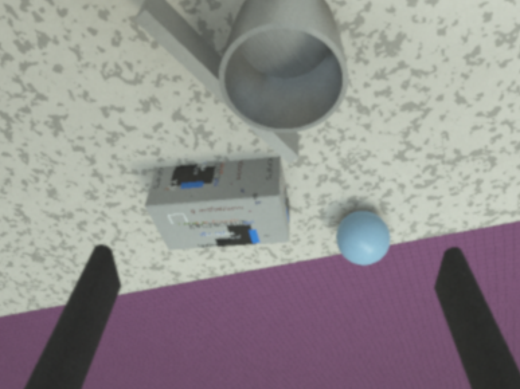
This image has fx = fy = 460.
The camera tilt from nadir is 48 deg.
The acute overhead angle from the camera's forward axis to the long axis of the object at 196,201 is 77 deg.
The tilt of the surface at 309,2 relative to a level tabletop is 85 deg.
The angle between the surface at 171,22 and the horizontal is 90 deg.
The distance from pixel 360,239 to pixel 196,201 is 11.8 cm.
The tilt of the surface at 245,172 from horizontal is 90 deg.
